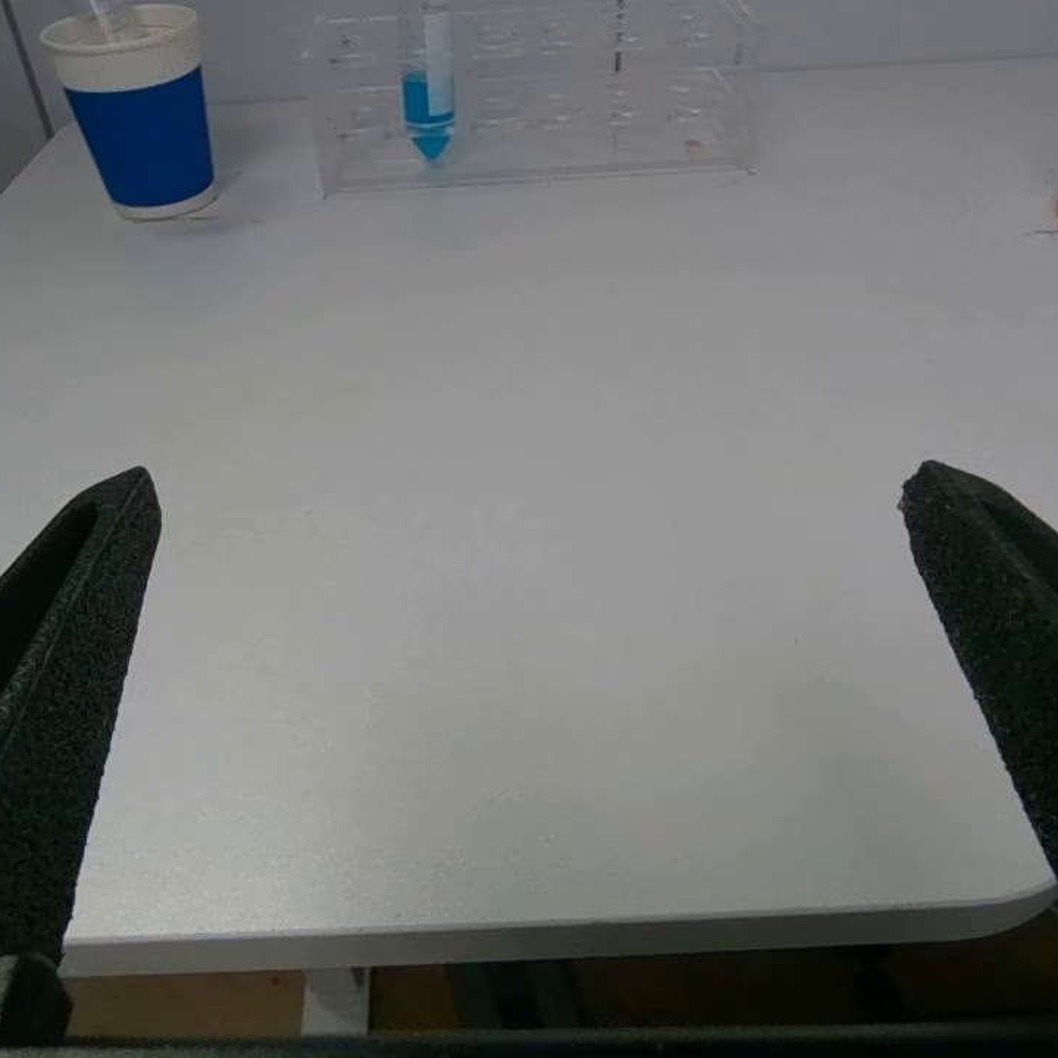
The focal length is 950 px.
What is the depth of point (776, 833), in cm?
22.7
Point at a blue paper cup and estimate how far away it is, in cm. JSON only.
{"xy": [134, 78], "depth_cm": 46.5}
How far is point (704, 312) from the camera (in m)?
0.408
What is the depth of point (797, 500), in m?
0.316
